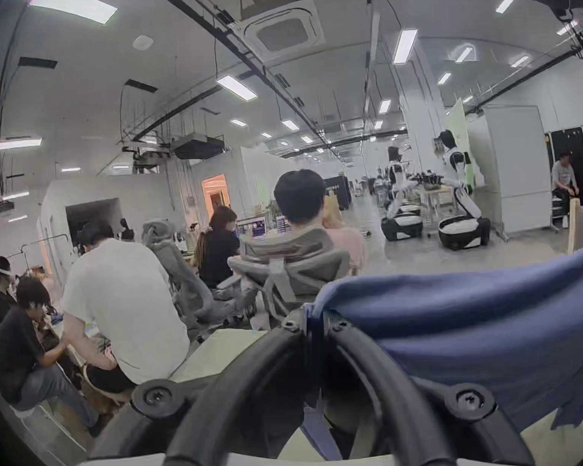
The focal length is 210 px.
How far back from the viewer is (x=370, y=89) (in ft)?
18.35

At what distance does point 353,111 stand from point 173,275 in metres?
8.33

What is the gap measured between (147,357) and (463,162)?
3.19 meters

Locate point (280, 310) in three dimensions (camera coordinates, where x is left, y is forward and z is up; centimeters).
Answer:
(6.1, 109.4, -41.1)

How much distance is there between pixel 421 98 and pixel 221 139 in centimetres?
627.6

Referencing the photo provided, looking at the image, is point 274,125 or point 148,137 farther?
point 274,125

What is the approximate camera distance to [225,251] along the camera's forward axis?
155.4 centimetres

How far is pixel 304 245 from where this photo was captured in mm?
777

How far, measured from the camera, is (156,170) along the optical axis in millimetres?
6527

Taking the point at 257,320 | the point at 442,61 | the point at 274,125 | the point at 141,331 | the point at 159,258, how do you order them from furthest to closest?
the point at 274,125, the point at 442,61, the point at 257,320, the point at 159,258, the point at 141,331

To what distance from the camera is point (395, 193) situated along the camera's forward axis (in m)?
3.19

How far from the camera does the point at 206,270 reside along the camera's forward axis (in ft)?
4.87

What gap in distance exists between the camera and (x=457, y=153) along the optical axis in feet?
6.27

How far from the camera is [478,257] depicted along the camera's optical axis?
180.4cm

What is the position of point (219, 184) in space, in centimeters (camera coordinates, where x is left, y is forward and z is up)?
(251.5, 704.9, 163.2)

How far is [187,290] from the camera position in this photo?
1313mm

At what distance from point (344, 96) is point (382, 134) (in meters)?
2.03

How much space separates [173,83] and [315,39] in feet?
15.65

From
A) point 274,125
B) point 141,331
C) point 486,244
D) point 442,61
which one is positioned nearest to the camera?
point 141,331

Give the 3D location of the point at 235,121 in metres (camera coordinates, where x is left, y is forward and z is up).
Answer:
(2.196, 7.180, 4.142)

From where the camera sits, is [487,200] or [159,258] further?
[487,200]

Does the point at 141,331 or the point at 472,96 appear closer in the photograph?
the point at 141,331

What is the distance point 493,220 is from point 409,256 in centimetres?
146.7
